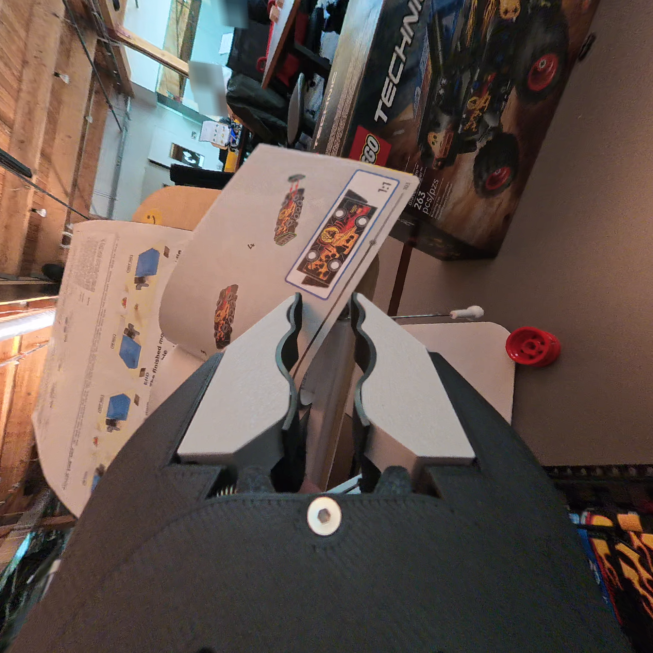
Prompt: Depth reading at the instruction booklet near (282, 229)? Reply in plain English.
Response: About 16.2 centimetres.

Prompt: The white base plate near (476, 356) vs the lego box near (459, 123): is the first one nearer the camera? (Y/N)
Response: N.

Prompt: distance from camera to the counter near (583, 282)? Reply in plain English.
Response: 21.1 centimetres from the camera.

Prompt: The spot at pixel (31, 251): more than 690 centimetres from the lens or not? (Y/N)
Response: N.

